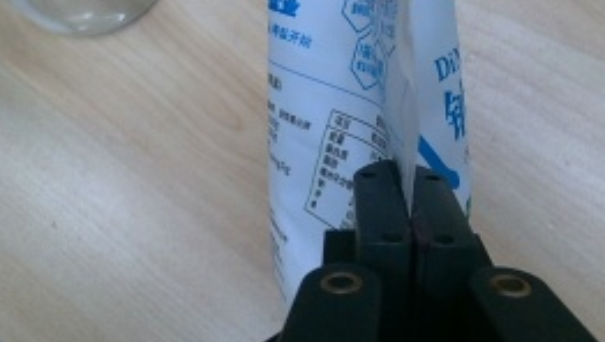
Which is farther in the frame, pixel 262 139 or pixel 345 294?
pixel 262 139

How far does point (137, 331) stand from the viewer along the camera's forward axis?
217 millimetres

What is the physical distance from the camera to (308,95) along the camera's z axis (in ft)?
0.47

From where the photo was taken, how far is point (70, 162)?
0.758 ft

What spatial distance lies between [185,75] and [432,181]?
151 mm

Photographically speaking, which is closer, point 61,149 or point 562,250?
point 562,250

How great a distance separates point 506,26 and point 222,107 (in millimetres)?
130

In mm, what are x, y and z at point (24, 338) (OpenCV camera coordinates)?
(-117, 71, 223)

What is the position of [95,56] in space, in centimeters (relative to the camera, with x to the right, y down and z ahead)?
(-9.1, -5.1, 23.7)

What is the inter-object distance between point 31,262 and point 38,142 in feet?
0.17

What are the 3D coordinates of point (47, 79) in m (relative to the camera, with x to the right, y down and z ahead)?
(-0.113, -0.041, 0.238)

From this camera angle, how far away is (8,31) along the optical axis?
9.58 inches

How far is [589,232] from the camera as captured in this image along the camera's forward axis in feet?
0.65

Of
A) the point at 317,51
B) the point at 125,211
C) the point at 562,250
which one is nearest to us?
the point at 317,51

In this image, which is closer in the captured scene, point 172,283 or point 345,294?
point 345,294

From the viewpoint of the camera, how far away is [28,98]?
238 mm

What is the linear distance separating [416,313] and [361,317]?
0.065 ft

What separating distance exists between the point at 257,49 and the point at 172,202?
0.251ft

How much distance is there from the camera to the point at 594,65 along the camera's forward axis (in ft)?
0.69

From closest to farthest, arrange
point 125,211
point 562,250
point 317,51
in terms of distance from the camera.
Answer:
point 317,51, point 562,250, point 125,211

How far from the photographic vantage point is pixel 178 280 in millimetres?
218

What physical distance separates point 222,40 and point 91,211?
0.09 metres

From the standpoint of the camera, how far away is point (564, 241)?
20.0cm
